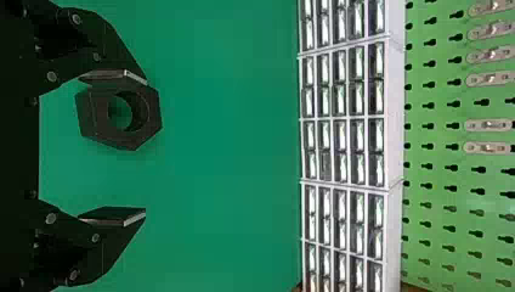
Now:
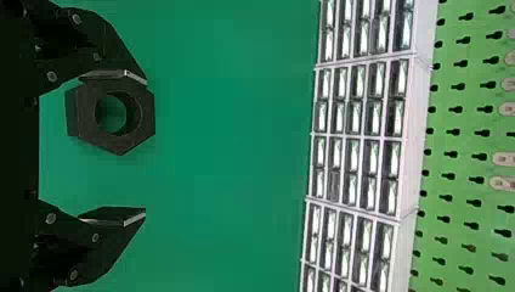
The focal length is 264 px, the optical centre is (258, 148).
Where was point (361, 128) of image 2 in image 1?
[346, 109]
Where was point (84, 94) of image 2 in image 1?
[95, 95]
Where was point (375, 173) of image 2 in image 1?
[363, 149]
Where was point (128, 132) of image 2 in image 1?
[137, 128]
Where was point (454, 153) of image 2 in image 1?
[431, 125]
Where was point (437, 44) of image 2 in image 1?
[408, 26]
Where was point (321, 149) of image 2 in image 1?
[310, 132]
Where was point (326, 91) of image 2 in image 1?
[310, 78]
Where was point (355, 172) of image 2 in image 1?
[344, 150]
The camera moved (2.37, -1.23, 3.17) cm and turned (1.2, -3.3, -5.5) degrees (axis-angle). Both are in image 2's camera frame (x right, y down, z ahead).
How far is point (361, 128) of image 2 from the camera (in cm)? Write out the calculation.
In image 1: (346, 109)
Lens distortion: small
With the camera's turn undone = (346, 109) rotated by (-1.2, 3.3, 5.5) degrees = (366, 123)
Shift in x = 366 - 361 = 5 px, too small to triangulate
Depth ≈ 56.7 cm
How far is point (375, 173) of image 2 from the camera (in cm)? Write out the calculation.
In image 1: (363, 149)
Lens distortion: small
With the camera's turn undone = (363, 149) rotated by (-1.2, 3.3, 5.5) degrees = (380, 166)
Shift in y = 166 - 173 = -7 px, too small to triangulate
Depth ≈ 55.0 cm
